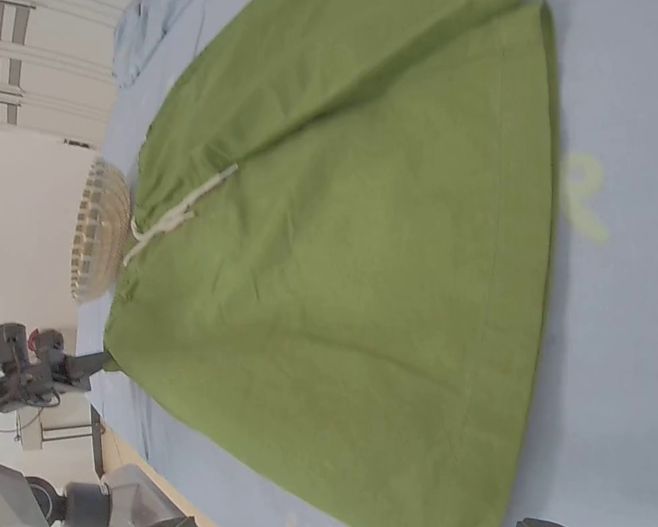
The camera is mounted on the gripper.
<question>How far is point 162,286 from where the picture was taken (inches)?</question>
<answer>About 14.1 in.</answer>
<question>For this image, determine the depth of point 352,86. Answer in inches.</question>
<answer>About 7.7 in.</answer>
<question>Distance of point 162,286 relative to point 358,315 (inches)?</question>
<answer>About 10.5 in.</answer>
